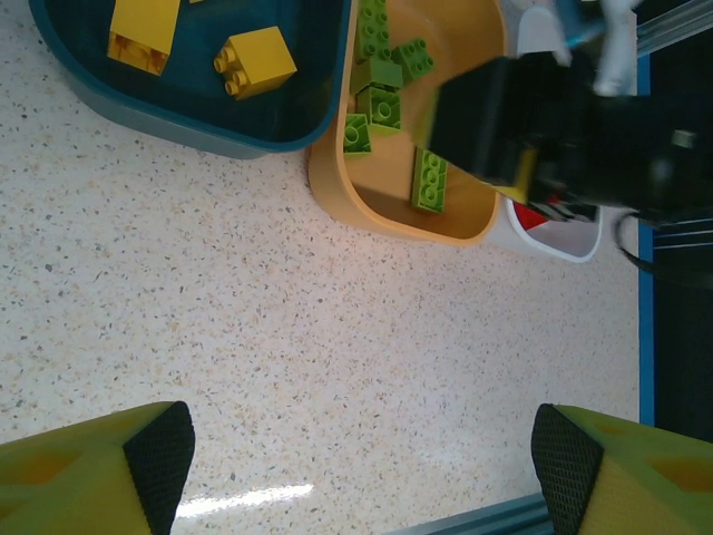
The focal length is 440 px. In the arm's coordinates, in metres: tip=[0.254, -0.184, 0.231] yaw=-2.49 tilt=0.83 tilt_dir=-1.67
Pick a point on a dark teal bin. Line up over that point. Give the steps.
Dark teal bin: at (192, 84)
Where the gripper would land: (156, 348)
Gap right in the image ~ 0.013 m
Gap up in the image ~ 0.176 m
Image right, in the arm's axes = (cos(yaw), sin(yaw)) = (cos(-2.49), sin(-2.49)) = (-0.795, -0.606)
Image up, in the arm's axes = (-sin(yaw), cos(yaw)) = (0.606, -0.795)
Move = gap right * image right + gap up * image up = 0.013 * (-0.795, -0.606) + 0.176 * (0.606, -0.795) = (0.096, -0.148) m
Goal = tip + move = (0.254, -0.184) + (0.096, -0.148) = (0.350, -0.332) m
Distance to move = sqrt(0.096**2 + (-0.148)**2) = 0.176 m
Lined up before the move (within 0.02 m)? 0.176 >= 0.02, so no
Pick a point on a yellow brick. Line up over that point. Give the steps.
Yellow brick: at (253, 61)
Where the gripper would land: (156, 348)
Gap right in the image ~ 0.044 m
Gap up in the image ~ 0.186 m
Image right, in the arm's axes = (cos(yaw), sin(yaw)) = (cos(-2.49), sin(-2.49)) = (-0.795, -0.606)
Image up, in the arm's axes = (-sin(yaw), cos(yaw)) = (0.606, -0.795)
Move = gap right * image right + gap up * image up = 0.044 * (-0.795, -0.606) + 0.186 * (0.606, -0.795) = (0.078, -0.175) m
Goal = tip + move = (0.254, -0.184) + (0.078, -0.175) = (0.332, -0.359) m
Distance to move = sqrt(0.078**2 + (-0.175)**2) = 0.192 m
Lined up before the move (within 0.02 m)? 0.192 >= 0.02, so no
